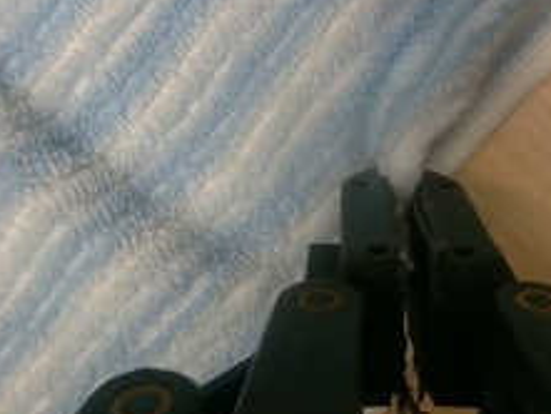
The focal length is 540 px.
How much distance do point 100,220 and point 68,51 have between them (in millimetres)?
31

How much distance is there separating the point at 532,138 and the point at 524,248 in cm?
2.3

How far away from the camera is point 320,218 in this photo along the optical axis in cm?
9.6

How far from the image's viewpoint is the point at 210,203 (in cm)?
9.8

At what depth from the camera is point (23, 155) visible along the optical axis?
0.10 metres

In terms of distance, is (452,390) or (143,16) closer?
(452,390)

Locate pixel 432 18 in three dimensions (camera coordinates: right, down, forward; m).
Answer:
(0.026, -0.032, 0.087)

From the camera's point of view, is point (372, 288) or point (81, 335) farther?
point (81, 335)

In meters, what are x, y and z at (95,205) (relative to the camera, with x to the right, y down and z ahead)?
(-0.032, 0.000, 0.102)

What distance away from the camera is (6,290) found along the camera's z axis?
10.5 cm

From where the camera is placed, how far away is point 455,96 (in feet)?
0.29

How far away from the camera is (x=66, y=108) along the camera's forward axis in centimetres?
10.3

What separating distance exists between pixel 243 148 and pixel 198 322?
0.104 feet

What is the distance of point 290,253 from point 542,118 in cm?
5.9

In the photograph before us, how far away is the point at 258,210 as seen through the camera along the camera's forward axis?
97 millimetres

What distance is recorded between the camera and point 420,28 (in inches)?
3.46

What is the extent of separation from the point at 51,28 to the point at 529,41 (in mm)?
86

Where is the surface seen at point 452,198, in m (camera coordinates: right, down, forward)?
(0.029, -0.001, 0.085)

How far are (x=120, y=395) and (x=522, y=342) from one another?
0.148 ft

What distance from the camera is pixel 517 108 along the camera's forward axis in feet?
0.34

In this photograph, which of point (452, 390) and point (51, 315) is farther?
point (51, 315)
